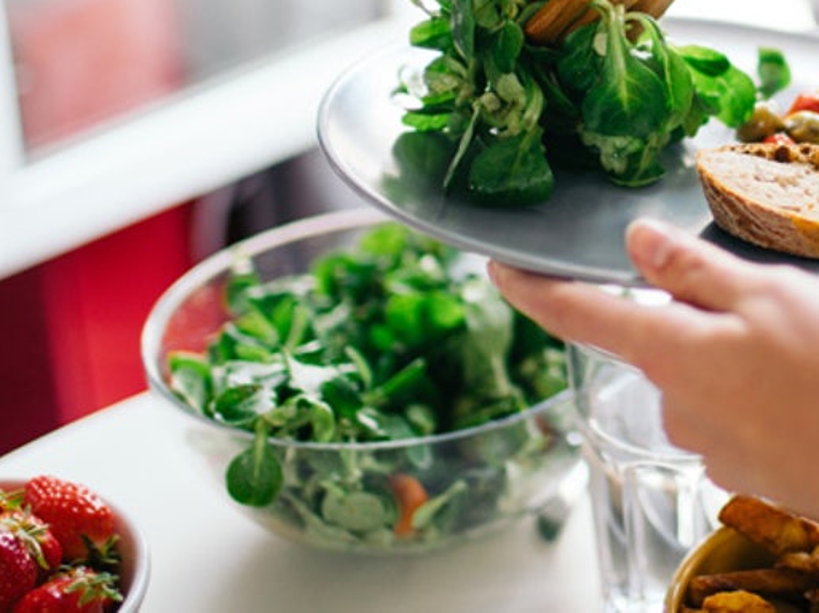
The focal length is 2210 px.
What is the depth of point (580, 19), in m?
0.84
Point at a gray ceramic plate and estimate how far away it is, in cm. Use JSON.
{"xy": [677, 197], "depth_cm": 83.2}
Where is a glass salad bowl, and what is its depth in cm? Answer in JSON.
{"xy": [361, 387], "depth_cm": 91.8}
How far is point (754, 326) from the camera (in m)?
0.69
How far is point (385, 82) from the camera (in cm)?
88.1
